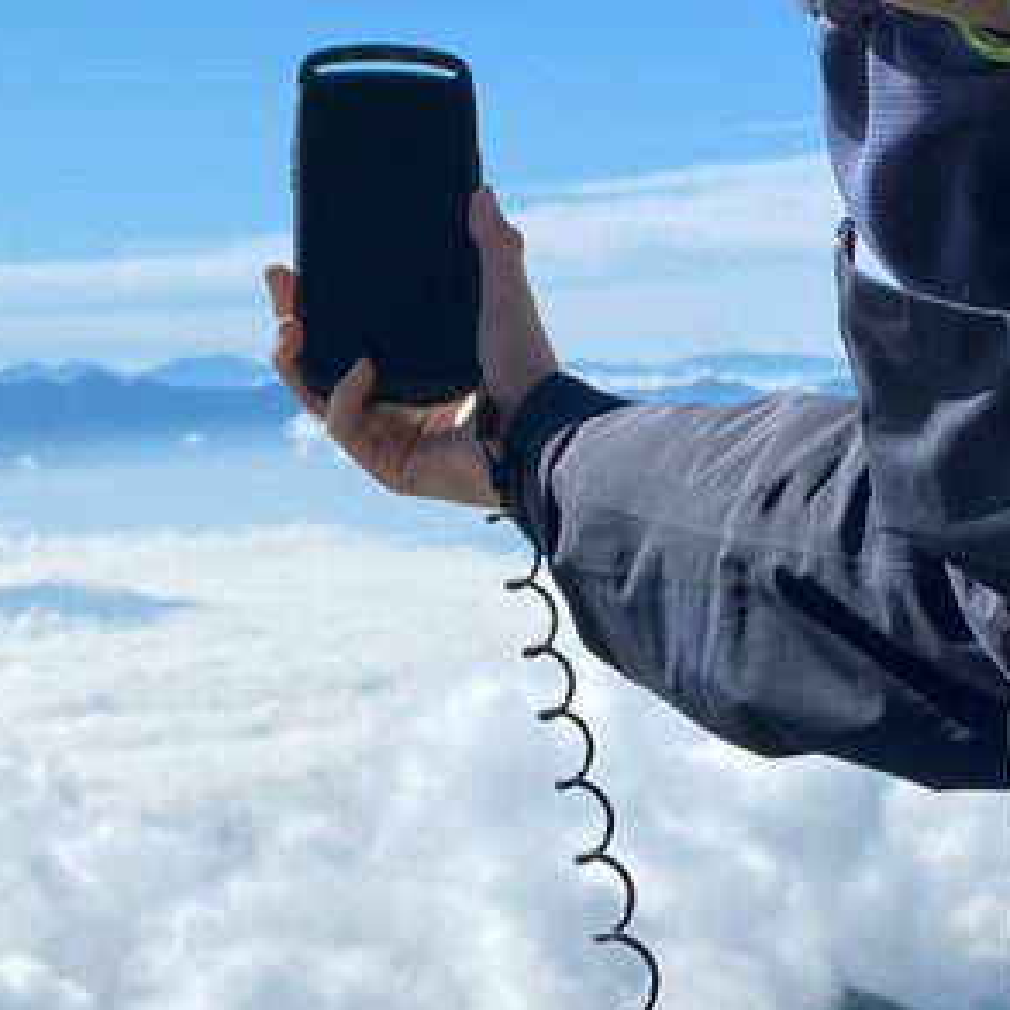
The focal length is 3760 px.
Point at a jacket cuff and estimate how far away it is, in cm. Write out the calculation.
Pixel: (542, 449)
Opposite edges: (518, 525), (567, 374)
Size in pixels = √((567 - 518)² + (525 - 374)²) = 159 px
True size ≈ 7.7 cm
Distance = focal length · true size / size in pixels = 3760 · 7.7 / 159 = 182.1 cm
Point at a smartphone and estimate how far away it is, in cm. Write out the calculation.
Pixel: (387, 218)
Opposite edges: (380, 46), (394, 401)
Size in pixels = √((394 - 380)² + (401 - 46)²) = 355 px
True size ≈ 16.8 cm
Distance = focal length · true size / size in pixels = 3760 · 16.8 / 355 = 177.9 cm
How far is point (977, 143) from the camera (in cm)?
123.5
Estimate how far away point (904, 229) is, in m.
1.26
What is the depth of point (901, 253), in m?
1.26
